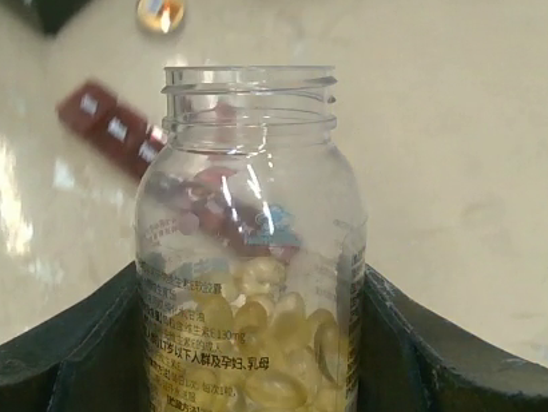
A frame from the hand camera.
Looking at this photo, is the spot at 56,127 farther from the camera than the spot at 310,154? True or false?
true
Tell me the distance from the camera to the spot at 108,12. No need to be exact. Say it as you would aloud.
forty-two centimetres
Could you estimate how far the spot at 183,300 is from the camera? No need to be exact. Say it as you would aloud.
ten centimetres
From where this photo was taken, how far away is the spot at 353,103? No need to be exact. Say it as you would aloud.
forty-three centimetres
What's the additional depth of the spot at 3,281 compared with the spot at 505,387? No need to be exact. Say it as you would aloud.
twenty-nine centimetres
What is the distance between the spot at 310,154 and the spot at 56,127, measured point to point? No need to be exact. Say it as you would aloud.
thirty-three centimetres
